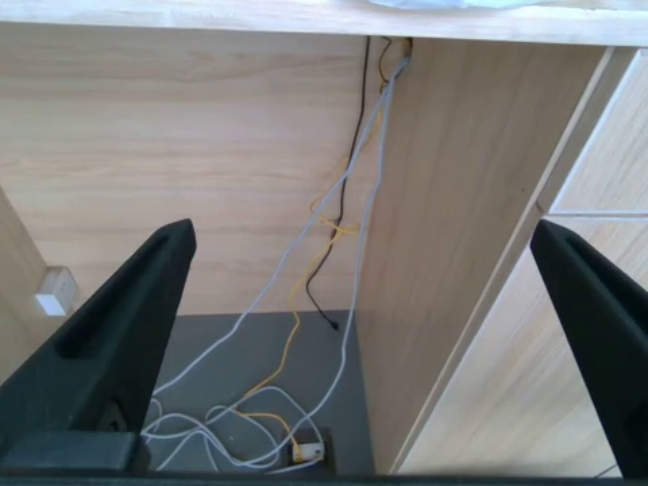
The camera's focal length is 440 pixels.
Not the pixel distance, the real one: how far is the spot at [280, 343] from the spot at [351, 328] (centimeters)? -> 18.5 cm.
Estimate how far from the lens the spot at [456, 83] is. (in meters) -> 0.492 m.
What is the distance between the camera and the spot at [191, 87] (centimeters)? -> 72.9 cm.
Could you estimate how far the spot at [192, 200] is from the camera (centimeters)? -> 89.7 cm.
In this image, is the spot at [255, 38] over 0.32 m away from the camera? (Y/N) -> Y.
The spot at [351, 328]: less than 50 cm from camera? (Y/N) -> N.
